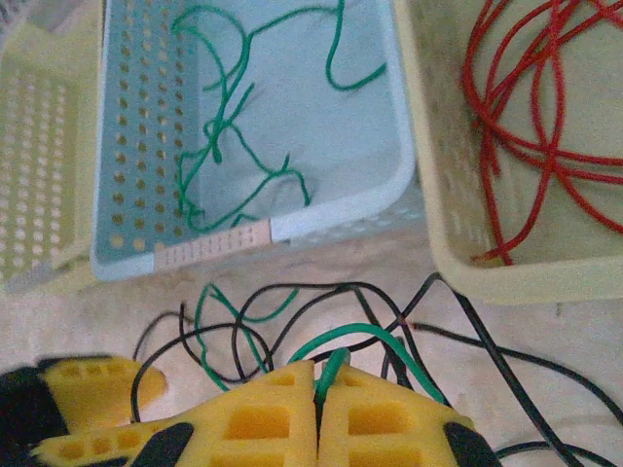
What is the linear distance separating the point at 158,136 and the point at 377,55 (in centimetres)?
17.5

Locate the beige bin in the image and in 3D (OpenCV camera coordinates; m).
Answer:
(438, 224), at (0.041, -0.004, 0.122)

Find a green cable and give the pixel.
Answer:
(360,329)

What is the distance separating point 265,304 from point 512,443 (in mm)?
161

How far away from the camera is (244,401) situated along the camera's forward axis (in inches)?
2.79

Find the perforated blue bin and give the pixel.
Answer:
(146, 175)

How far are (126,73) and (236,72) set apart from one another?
0.084m

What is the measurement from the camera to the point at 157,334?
0.323 m

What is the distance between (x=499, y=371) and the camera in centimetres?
17.2

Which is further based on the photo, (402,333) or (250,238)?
(402,333)

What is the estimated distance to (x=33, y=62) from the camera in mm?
437

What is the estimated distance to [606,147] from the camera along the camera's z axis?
0.168 metres

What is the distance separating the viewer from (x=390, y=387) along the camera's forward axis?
0.076 metres

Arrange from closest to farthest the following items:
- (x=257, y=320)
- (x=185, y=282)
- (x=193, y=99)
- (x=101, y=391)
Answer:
(x=101, y=391)
(x=257, y=320)
(x=185, y=282)
(x=193, y=99)

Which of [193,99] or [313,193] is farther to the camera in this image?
[193,99]

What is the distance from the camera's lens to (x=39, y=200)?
0.409m

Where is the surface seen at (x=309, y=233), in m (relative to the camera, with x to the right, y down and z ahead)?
(-0.001, -0.001, 0.153)

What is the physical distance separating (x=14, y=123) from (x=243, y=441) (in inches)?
19.46

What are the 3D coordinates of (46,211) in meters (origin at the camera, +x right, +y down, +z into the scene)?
(-0.286, -0.028, 0.408)

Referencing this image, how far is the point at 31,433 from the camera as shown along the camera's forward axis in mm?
207
